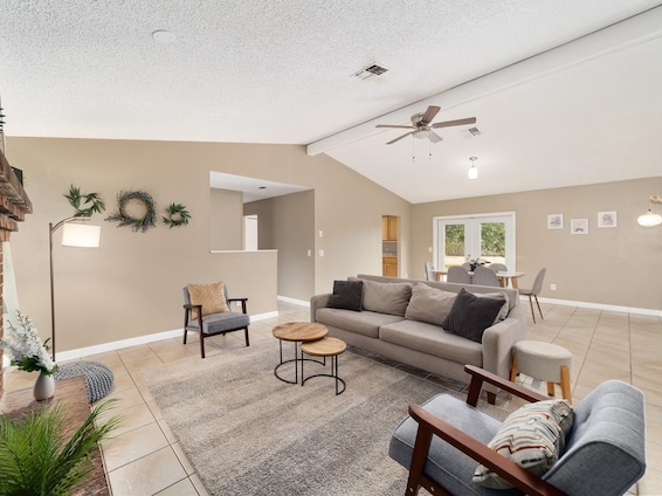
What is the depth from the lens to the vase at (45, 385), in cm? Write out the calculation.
Opposite edges: (43, 372), (43, 401)
True span parallel to the image plane ≈ 19.1 cm
Apparent span = 401 − 372 = 29 px
Focal length ≈ 320 px
Distance from the camera = focal length × true span / apparent span = 320 × 19.1 / 29 = 210.8 cm
